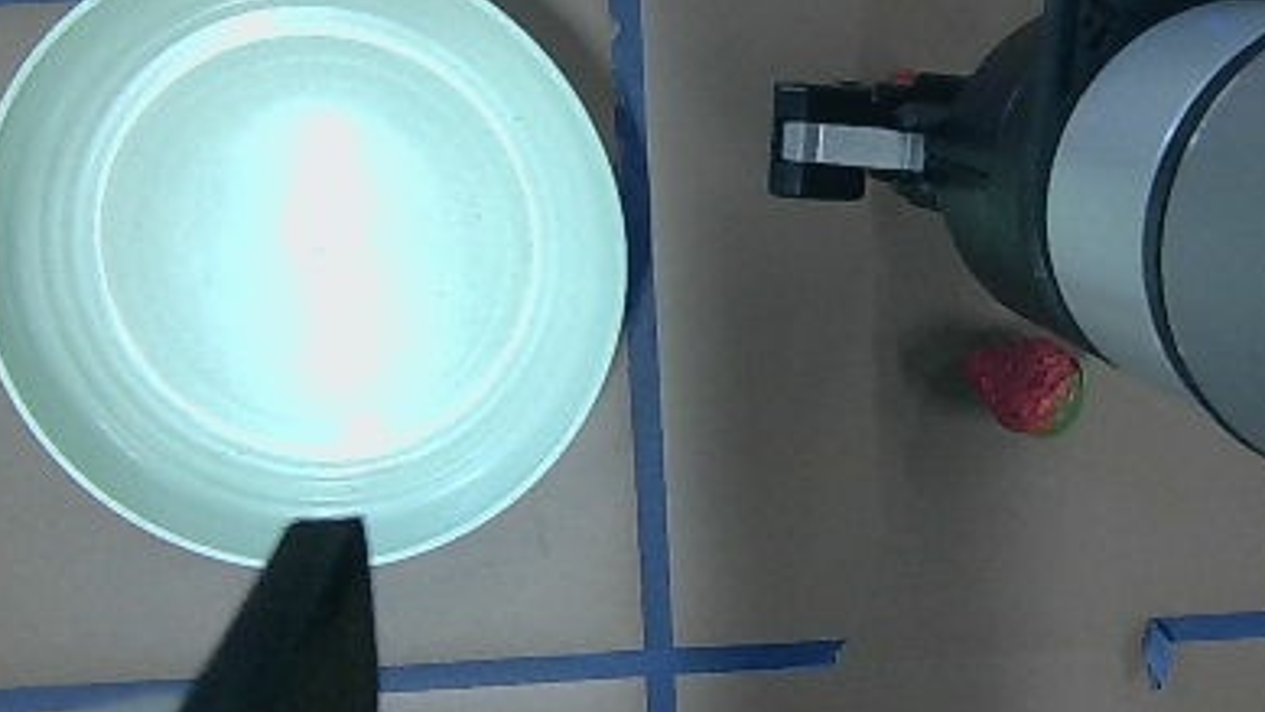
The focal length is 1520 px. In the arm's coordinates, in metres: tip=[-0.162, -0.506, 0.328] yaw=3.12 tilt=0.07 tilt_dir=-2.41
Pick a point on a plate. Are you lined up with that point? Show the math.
Plate: at (294, 225)
Spot straight below the gripper: (723, 148)
Error right in the image ≈ -0.136 m
Error up in the image ≈ -0.022 m
Image right, in the arm's axes = (cos(yaw), sin(yaw)) = (cos(3.12), sin(3.12)) = (-1.000, 0.022)
Image up, in the arm's axes = (-sin(yaw), cos(yaw)) = (-0.022, -1.000)
Move = error right × image right + error up × image up = -0.136 × (-1.000, 0.022) + (-0.022) × (-0.022, -1.000) = (0.136, 0.019) m
Target = tip + move = (-0.162, -0.506) + (0.136, 0.019) = (-0.026, -0.487) m
Length of the move = √(0.136² + 0.019²) = 0.137 m
Lined up (within 0.02 m)? 0.137 ≥ 0.02, so no
